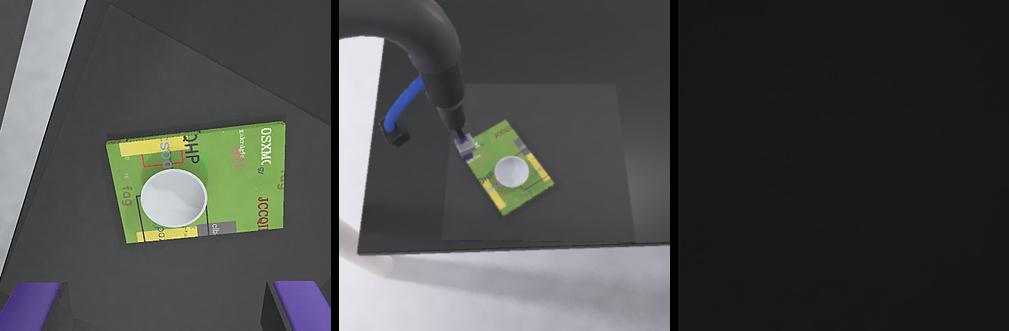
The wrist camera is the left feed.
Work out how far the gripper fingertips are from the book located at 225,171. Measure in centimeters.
~29.1 cm.
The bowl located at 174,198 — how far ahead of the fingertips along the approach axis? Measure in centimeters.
~26.9 cm.
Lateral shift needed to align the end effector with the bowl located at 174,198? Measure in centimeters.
0.8 cm right.
